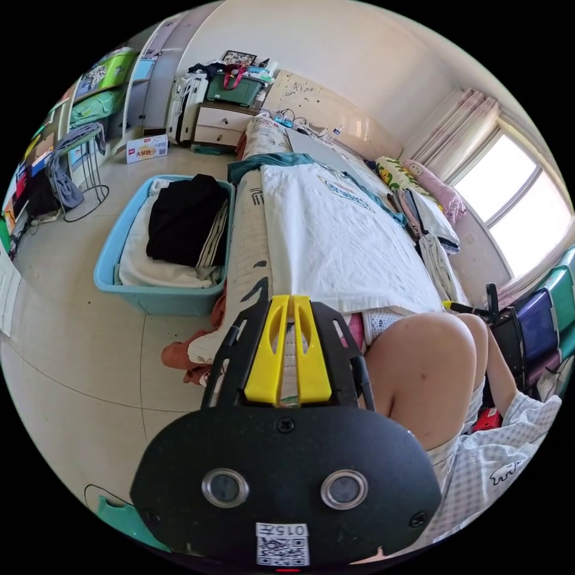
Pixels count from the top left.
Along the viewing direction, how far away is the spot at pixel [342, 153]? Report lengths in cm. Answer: 122 centimetres.
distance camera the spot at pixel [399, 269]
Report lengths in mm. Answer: 354 millimetres.
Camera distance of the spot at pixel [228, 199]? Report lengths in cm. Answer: 60 centimetres.
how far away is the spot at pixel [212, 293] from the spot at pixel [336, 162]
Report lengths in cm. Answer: 95 centimetres.
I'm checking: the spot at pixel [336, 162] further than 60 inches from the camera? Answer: No.
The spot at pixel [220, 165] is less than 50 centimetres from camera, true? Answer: No.
